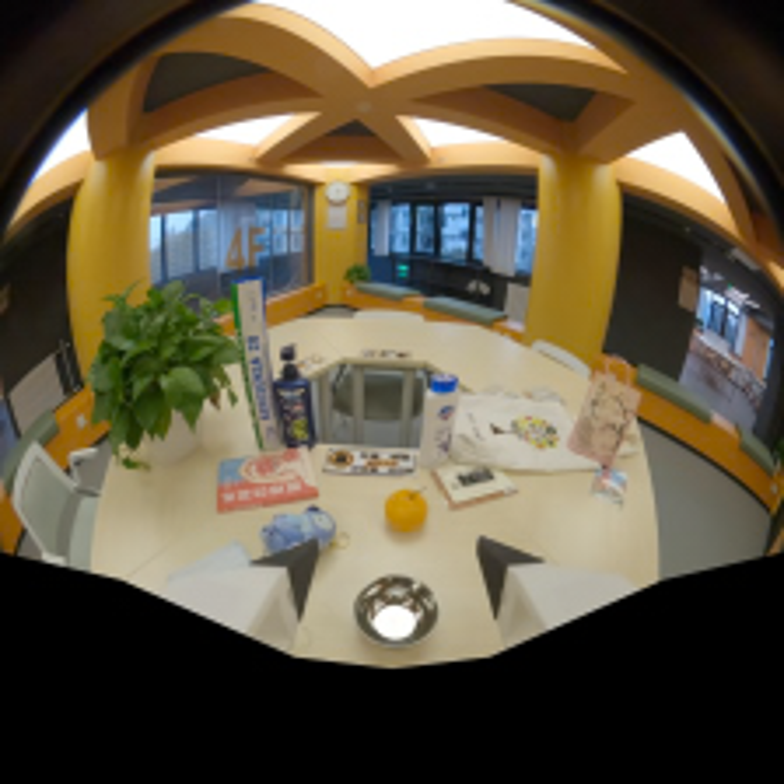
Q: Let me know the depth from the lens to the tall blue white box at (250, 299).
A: It's 516mm away.
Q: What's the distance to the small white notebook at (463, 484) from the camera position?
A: It's 593mm away.
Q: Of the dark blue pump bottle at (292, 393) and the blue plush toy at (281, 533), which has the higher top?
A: The dark blue pump bottle is taller.
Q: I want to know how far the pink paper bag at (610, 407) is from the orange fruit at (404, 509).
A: Just about 578mm.
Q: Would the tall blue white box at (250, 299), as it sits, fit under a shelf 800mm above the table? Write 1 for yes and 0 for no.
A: 1
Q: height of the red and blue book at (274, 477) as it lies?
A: It stands 16mm high.
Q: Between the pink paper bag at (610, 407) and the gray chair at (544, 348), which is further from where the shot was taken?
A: The gray chair lies farther out.
